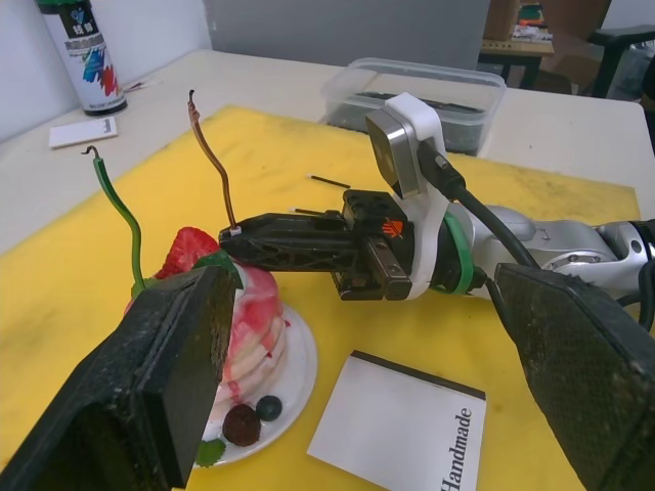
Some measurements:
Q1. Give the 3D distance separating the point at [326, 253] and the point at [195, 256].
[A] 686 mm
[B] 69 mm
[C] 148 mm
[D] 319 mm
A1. [B] 69 mm

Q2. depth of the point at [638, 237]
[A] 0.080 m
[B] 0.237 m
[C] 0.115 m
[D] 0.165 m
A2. [B] 0.237 m

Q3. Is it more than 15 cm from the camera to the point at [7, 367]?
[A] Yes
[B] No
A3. [A] Yes

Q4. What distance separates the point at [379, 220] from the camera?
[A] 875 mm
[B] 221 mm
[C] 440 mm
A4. [B] 221 mm

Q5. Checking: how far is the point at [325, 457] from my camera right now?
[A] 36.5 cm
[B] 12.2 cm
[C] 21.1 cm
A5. [C] 21.1 cm

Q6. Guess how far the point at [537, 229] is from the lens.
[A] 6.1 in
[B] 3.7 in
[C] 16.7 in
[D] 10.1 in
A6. [D] 10.1 in

